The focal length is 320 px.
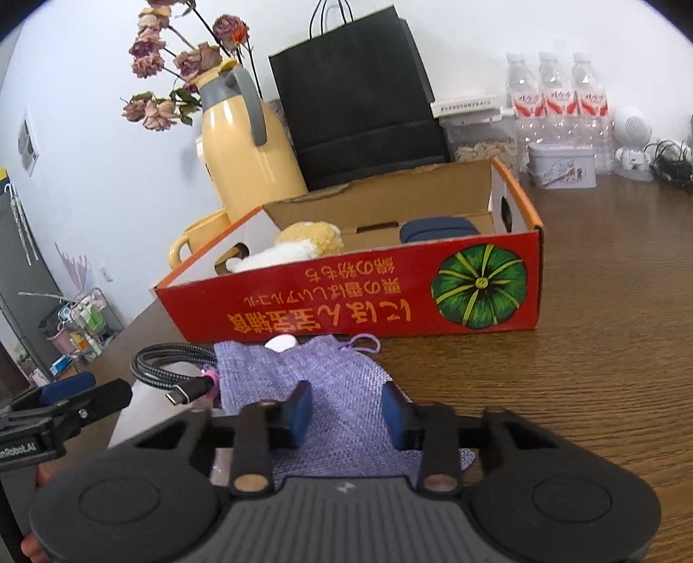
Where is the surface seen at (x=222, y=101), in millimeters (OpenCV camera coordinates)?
(-186, -316, 379)

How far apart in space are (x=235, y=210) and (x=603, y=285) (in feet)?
1.596

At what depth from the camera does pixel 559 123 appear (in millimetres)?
376

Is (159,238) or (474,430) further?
(159,238)

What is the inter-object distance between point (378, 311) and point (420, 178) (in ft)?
0.738

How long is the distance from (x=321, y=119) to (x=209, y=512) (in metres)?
0.568

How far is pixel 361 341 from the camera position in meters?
0.231

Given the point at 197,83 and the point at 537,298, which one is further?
the point at 197,83

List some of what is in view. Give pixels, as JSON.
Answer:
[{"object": "purple pouch", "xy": [321, 381]}]

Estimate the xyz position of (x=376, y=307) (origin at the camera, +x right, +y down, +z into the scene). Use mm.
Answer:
(19, -3, 209)

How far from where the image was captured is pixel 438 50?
0.416m

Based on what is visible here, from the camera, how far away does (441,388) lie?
175 mm

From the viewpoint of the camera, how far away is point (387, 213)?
1.305 ft

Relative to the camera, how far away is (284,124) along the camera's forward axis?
0.512m

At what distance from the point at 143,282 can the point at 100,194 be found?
0.436 metres

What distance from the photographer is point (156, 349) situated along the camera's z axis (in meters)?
0.215

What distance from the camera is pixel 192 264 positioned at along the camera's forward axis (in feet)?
1.053

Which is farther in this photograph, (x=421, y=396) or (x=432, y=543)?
(x=421, y=396)
